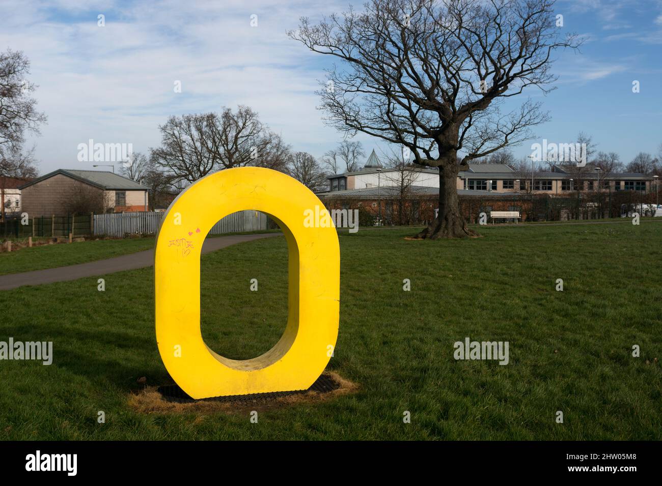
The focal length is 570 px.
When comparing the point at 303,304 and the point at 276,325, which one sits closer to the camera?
the point at 303,304

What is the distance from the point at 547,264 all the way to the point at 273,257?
7.94 metres

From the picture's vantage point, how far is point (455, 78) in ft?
73.6

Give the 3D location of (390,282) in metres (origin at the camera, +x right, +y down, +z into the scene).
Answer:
(1.30, 0.88, 12.45)

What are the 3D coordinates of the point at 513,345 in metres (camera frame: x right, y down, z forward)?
(2.44, 1.38, 7.61)

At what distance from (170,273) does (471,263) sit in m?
10.2

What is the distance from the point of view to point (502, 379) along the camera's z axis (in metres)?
6.15

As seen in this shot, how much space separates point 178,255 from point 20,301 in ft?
23.8

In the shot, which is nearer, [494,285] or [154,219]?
[494,285]

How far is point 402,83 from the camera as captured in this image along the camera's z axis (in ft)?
72.8

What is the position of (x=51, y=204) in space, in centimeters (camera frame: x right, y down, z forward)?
(-2642, -368, 5359)

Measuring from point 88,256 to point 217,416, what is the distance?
1636cm

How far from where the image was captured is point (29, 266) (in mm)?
17344

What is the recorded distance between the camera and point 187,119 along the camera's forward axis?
181 ft

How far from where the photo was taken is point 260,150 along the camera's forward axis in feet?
185

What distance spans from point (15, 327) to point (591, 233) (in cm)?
1879

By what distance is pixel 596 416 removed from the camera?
16.9 ft

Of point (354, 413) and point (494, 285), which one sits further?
point (494, 285)

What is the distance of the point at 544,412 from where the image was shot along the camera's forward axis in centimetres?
526

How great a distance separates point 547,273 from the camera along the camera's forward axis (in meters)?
12.2

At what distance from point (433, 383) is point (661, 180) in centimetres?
8526
